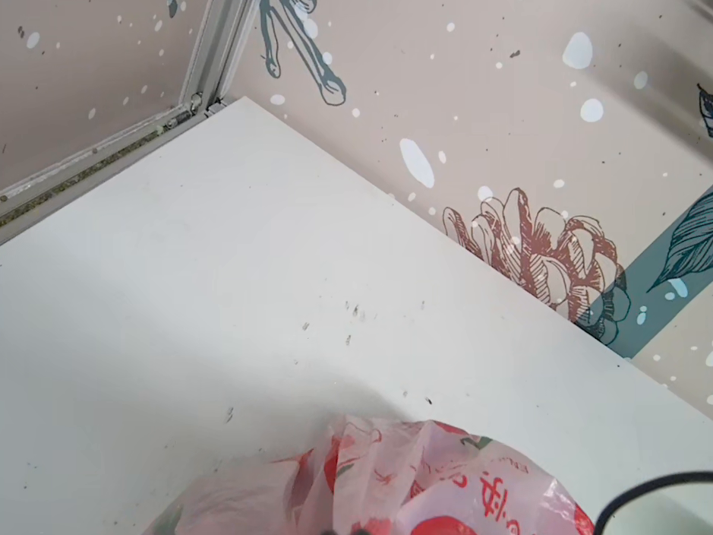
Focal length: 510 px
Operator: Check whether the distance from the camera to the surface at column 288, row 134 is below 90 centimetres. (yes/no)
Robot: Yes
Operator: Camera-wise, the surface at column 601, row 100 or the surface at column 488, row 248, which is closer?
Robot: The surface at column 601, row 100
Operator: Please report the distance between the lens and the surface at column 246, row 436.
Robot: 33.8 centimetres
Operator: Could you figure out which of the surface at column 153, row 332 and the surface at column 409, row 168 is farther away?
Robot: The surface at column 409, row 168
Operator: 30 centimetres — is the surface at column 621, row 55 closer than that to the camera? (yes/no)
Robot: No
Operator: Say how far the surface at column 288, row 134 is from the surface at column 246, row 436.
Robot: 38.6 centimetres
